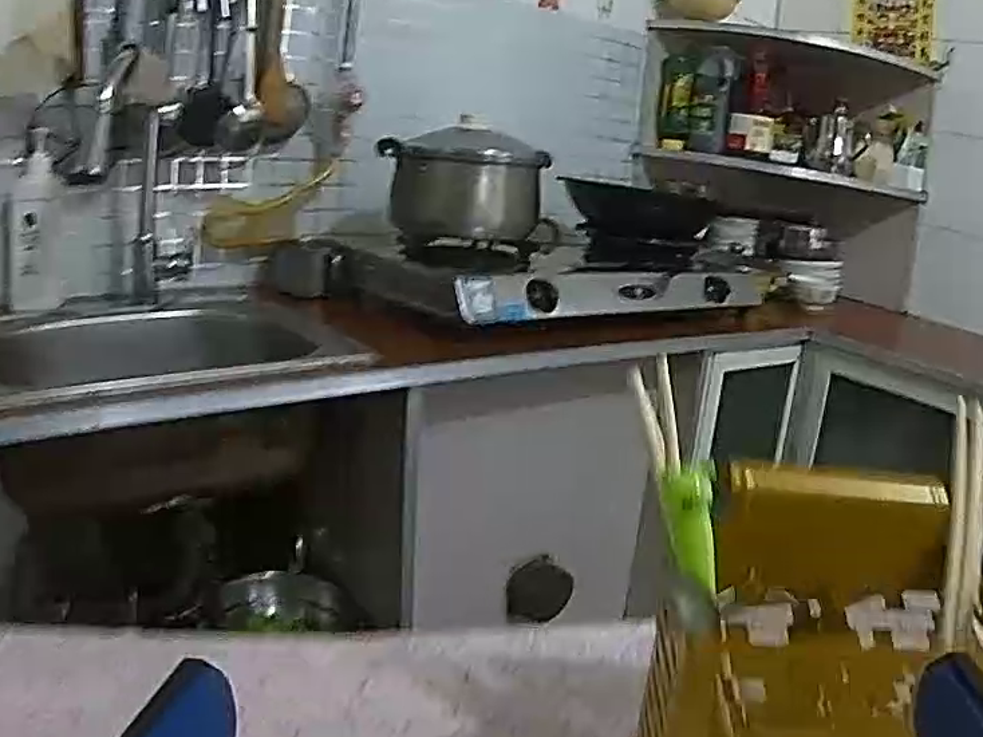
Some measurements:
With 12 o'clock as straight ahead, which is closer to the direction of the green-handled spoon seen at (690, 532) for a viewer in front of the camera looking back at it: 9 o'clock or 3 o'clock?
9 o'clock
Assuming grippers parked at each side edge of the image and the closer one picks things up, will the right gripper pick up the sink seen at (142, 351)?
no
